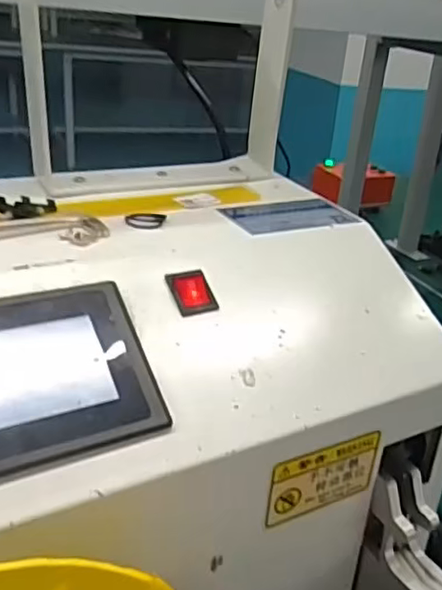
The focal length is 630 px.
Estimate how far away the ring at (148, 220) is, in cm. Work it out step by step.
Edge pixels: (124, 221), (165, 221)
True size ~ 2.9 cm
Size in the image = 165 - 124 = 41 px
Depth = focal length * true size / size in the image = 630 * 2.9 / 41 = 44.6 cm
